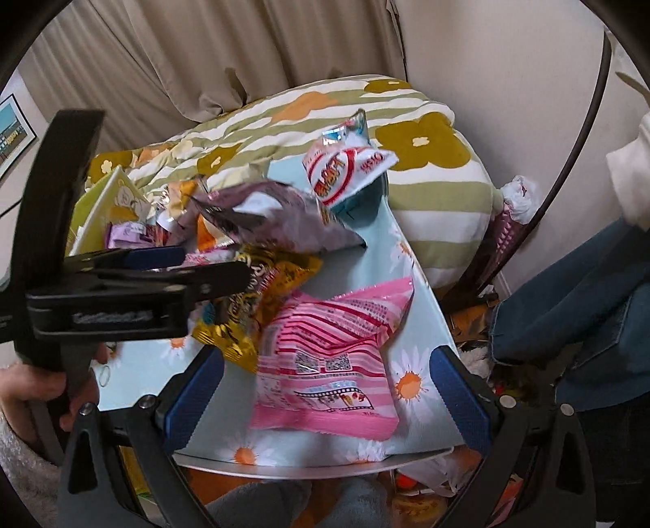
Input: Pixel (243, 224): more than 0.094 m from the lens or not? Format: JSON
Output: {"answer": true}
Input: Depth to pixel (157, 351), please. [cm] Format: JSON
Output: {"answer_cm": 24.3}
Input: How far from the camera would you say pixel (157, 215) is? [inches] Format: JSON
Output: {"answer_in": 10.8}
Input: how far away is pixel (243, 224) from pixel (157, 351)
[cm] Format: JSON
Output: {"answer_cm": 21.1}
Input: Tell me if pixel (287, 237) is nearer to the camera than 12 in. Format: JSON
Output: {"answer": true}
